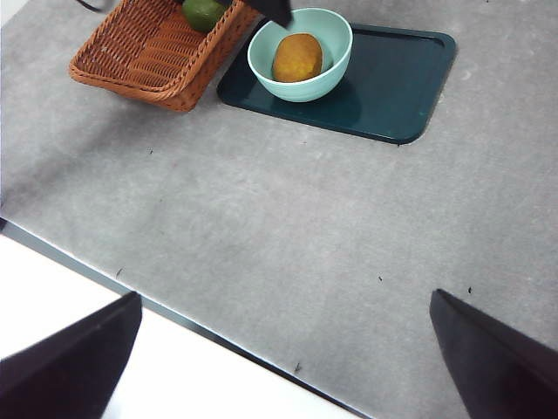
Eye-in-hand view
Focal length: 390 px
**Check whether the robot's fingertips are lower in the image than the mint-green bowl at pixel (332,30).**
yes

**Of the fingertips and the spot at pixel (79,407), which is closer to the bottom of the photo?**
the spot at pixel (79,407)

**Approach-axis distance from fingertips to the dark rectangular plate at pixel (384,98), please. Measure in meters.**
roughly 0.362 meters

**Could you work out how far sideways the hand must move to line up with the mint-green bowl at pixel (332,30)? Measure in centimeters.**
right 5.5 centimeters

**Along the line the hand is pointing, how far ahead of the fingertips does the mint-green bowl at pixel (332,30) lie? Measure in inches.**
roughly 16.1 inches

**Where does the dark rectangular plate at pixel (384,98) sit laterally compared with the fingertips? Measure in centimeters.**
right 11.3 centimeters

